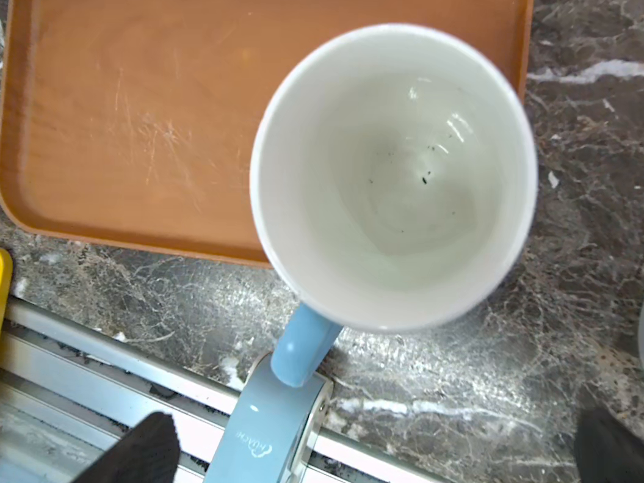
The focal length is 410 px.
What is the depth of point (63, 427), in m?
0.259
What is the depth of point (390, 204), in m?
0.216
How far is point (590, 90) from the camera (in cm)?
20.9
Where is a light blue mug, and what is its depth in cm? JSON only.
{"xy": [400, 218], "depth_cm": 21.6}
